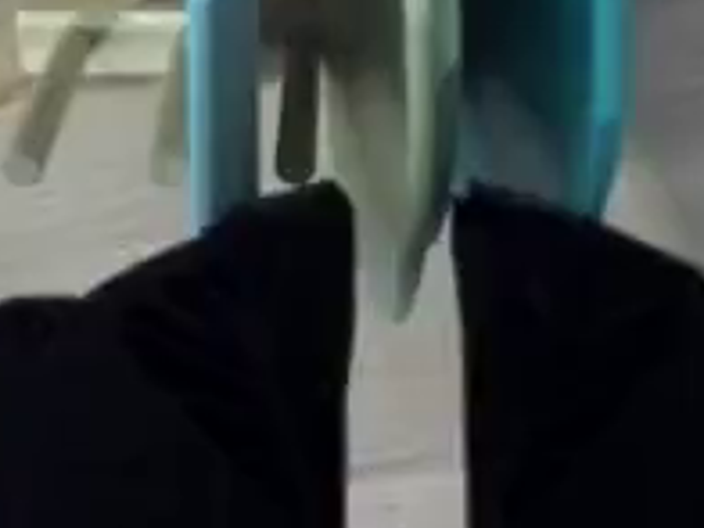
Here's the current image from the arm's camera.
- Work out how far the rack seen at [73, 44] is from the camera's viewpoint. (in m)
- about 0.290 m
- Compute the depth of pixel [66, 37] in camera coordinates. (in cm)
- about 29.0 cm
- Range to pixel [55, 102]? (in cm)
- about 30.1 cm
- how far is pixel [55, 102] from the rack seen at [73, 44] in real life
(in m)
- about 0.017 m
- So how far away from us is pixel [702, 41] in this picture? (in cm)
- about 30.5 cm
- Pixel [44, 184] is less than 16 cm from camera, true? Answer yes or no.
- no
